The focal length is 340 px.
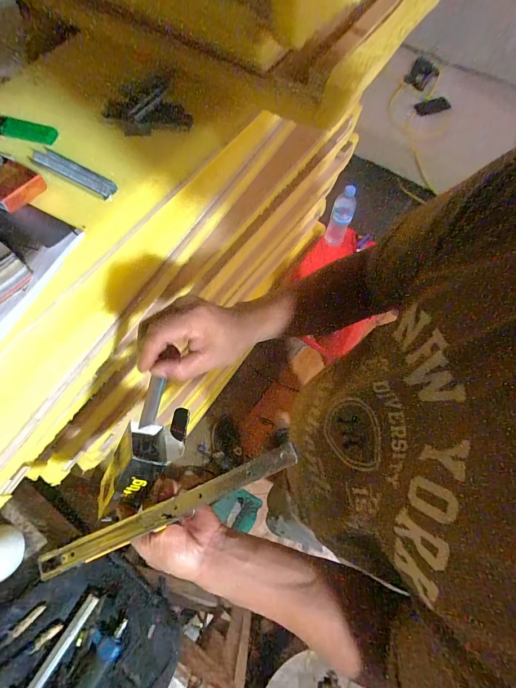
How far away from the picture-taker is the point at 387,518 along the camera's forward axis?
282 millimetres

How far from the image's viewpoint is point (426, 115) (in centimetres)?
156.5

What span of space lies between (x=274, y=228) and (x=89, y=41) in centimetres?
45.2

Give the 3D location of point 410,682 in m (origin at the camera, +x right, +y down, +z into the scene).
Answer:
(0.121, 0.268, 0.271)

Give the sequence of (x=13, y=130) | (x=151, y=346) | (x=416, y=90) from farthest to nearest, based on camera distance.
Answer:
1. (x=416, y=90)
2. (x=13, y=130)
3. (x=151, y=346)

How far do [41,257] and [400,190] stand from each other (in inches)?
68.46

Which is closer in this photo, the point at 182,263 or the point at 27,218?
the point at 27,218

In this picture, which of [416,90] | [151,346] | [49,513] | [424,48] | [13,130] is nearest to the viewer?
[151,346]

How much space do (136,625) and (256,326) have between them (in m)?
0.649

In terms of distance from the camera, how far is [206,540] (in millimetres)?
360

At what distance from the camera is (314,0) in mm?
461

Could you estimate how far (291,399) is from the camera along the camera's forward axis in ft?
1.512

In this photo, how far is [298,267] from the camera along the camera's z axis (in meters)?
1.162

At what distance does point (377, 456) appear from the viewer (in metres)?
0.335

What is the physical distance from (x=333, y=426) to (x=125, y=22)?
565 mm

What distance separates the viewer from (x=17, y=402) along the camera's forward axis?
1.510 ft

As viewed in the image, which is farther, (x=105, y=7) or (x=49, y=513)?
(x=49, y=513)

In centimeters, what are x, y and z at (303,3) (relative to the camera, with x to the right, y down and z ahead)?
(6.1, -45.1, 45.3)

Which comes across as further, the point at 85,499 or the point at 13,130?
the point at 85,499

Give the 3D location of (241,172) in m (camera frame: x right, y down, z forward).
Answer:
(-0.026, -0.271, 0.540)

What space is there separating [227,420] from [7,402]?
0.293 metres

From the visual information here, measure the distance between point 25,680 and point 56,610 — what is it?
104mm

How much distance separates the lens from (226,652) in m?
0.761
